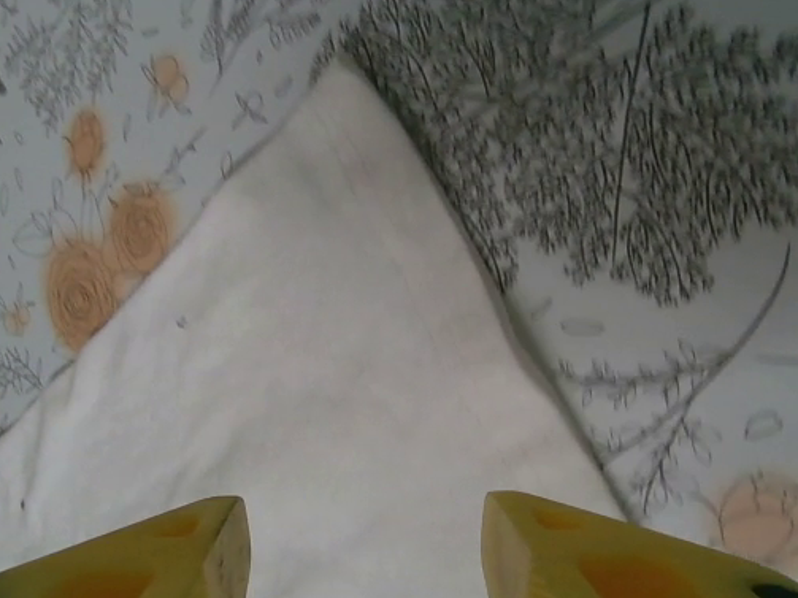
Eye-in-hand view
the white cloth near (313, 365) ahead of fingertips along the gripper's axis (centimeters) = 8.0
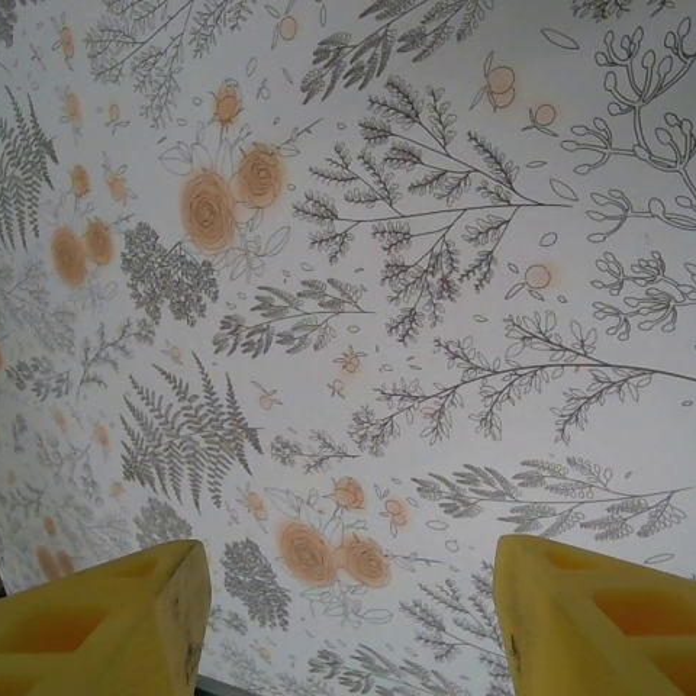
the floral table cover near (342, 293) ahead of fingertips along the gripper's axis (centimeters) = 17.3
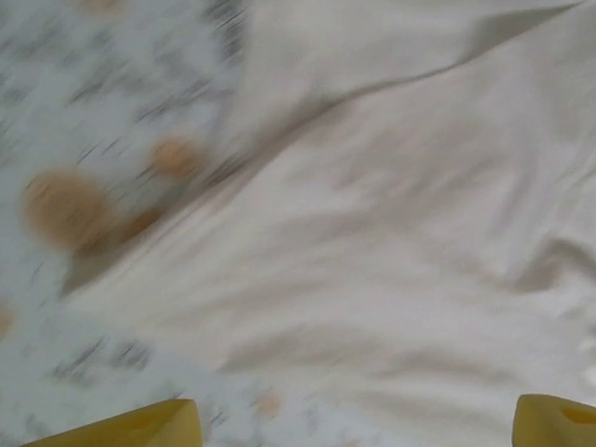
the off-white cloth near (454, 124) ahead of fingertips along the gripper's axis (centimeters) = 14.9
